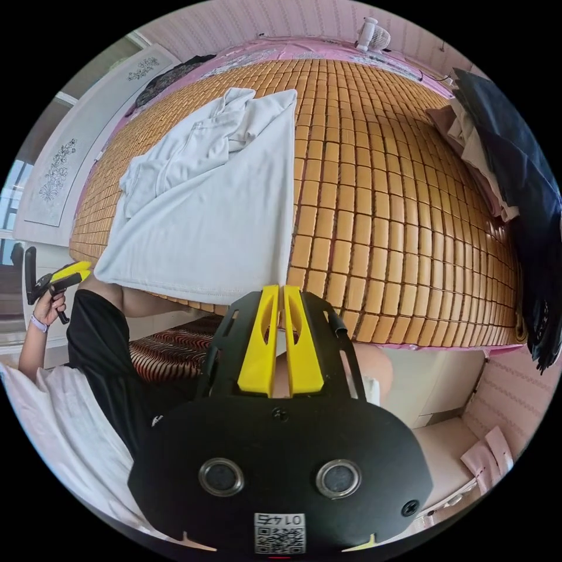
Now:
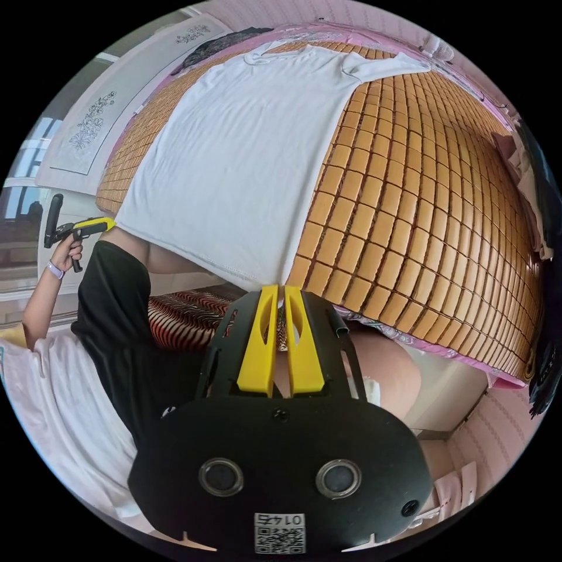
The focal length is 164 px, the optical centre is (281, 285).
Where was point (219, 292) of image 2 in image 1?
[194, 328]
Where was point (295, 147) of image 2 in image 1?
[220, 192]
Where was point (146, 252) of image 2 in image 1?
[120, 298]
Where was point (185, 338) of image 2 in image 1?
[164, 373]
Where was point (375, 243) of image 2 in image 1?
[297, 266]
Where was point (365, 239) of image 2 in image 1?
[286, 264]
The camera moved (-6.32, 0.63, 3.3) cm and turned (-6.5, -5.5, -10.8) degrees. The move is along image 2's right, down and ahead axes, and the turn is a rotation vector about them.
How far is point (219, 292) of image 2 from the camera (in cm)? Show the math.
Same point in image 1: (194, 328)
Lens distortion: too large to triangulate
Estimated depth ≈ 52.3 cm
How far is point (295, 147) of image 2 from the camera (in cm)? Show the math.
Same point in image 1: (220, 192)
Lens distortion: too large to triangulate
Estimated depth ≈ 18.2 cm
